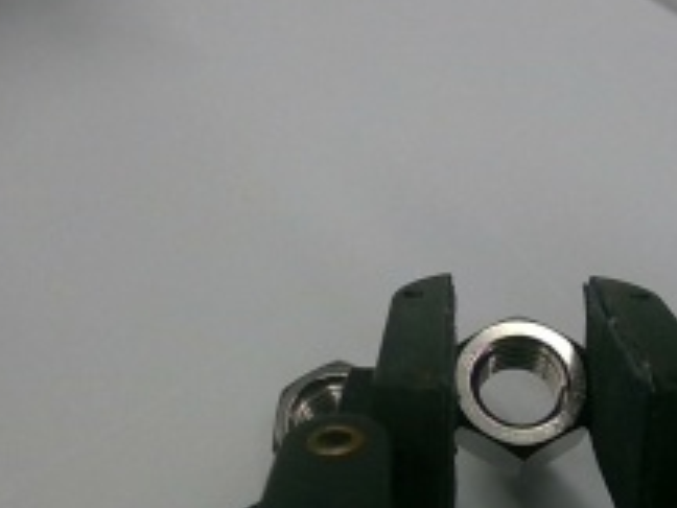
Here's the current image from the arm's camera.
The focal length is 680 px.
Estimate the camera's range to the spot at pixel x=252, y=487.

The spot at pixel x=252, y=487 appears at a camera distance of 12.8 cm.

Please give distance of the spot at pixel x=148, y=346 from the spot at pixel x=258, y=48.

Between the spot at pixel x=148, y=346 and the spot at pixel x=258, y=48, the distance is 10.1 cm.

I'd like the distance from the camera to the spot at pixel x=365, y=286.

The depth at the spot at pixel x=365, y=286 is 15.0 cm.

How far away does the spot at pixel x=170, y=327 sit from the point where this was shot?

The camera is separated from the spot at pixel x=170, y=327 by 15.6 cm.

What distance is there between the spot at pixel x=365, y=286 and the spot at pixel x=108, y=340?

The spot at pixel x=365, y=286 and the spot at pixel x=108, y=340 sit about 5.7 cm from each other.

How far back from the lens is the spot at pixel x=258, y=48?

The image puts the spot at pixel x=258, y=48 at a depth of 21.2 cm.

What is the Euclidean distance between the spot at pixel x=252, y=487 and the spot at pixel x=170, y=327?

The segment joining the spot at pixel x=252, y=487 and the spot at pixel x=170, y=327 has a length of 4.3 cm.

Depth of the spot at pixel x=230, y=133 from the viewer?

The spot at pixel x=230, y=133 lies at roughly 19.1 cm from the camera.

